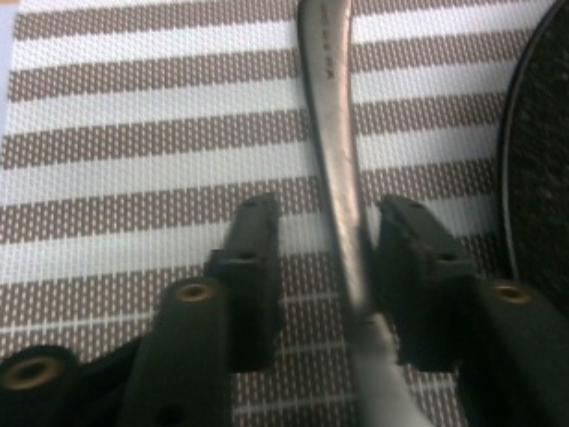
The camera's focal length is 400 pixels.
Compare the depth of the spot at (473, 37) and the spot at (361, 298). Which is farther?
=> Of the spot at (473, 37) and the spot at (361, 298), the more distant from the viewpoint is the spot at (473, 37).
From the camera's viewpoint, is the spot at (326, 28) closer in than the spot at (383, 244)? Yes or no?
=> No
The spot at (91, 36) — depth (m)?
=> From the lens, the spot at (91, 36) is about 0.133 meters away.
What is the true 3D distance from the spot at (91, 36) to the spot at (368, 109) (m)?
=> The distance of the spot at (91, 36) from the spot at (368, 109) is about 0.094 meters.
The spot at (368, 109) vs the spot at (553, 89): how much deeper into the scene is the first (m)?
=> The depth gap between the spot at (553, 89) and the farther spot at (368, 109) is 0.022 meters.
